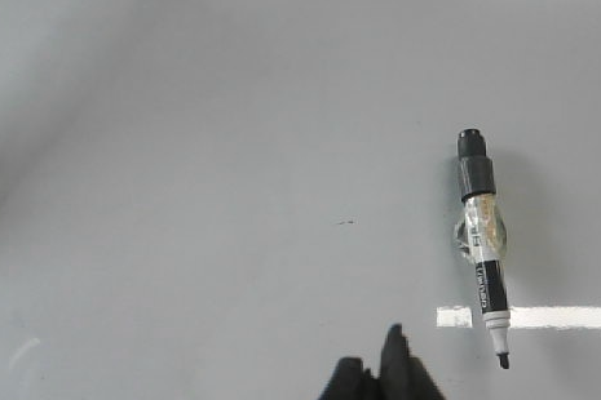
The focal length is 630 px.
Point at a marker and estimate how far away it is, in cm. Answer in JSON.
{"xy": [482, 222], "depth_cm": 35.2}
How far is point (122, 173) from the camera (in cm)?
38.6
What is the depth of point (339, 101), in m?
0.392
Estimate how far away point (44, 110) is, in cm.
39.4
